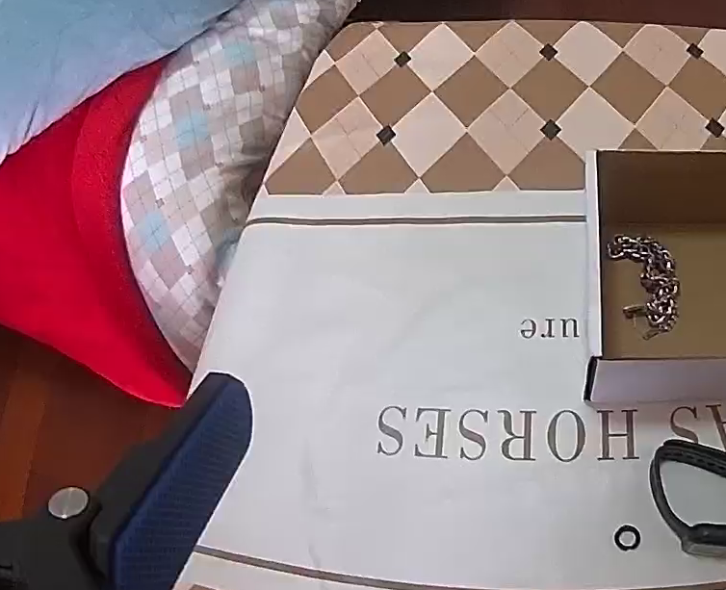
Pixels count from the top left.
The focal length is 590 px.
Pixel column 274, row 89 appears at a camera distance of 0.508 metres.
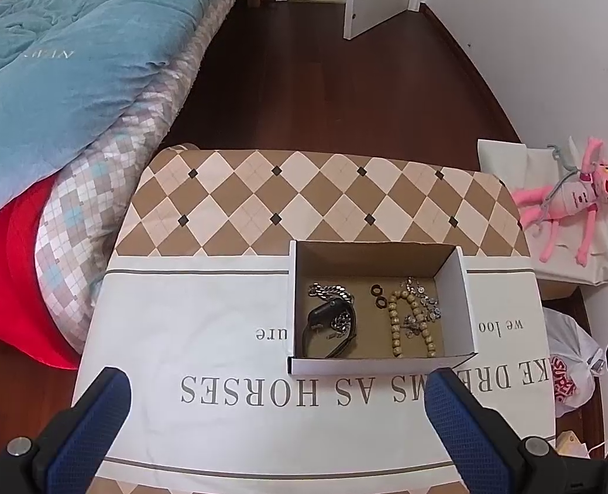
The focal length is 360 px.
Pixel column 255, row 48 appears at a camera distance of 1.544 metres.
